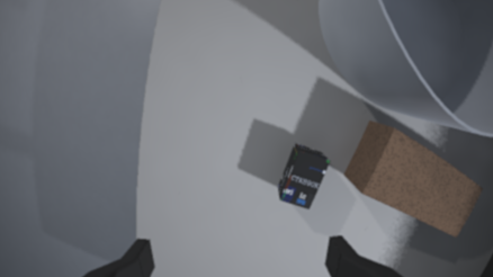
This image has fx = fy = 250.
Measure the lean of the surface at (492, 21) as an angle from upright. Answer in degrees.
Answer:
1
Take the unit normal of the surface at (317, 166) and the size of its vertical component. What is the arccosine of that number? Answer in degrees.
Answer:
0
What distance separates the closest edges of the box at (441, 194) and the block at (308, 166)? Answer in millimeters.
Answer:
40
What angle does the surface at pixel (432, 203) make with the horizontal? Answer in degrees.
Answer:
0
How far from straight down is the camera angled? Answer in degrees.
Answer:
11
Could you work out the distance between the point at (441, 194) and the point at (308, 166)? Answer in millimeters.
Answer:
180
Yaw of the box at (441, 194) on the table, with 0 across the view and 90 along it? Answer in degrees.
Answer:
23
